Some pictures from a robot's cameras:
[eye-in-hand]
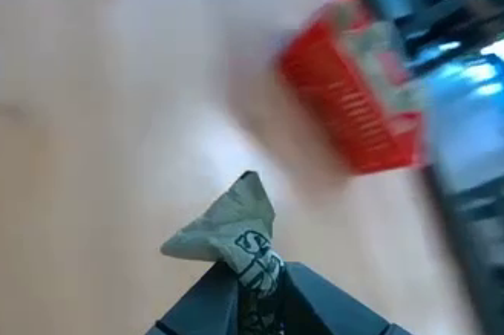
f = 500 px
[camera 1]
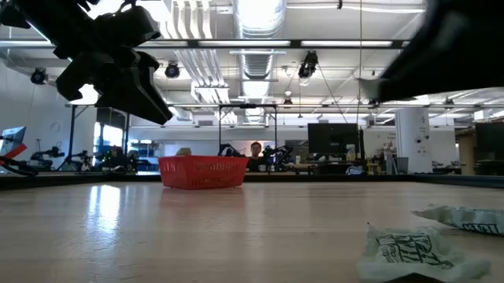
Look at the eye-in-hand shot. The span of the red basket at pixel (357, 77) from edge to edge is 14.0 cm.
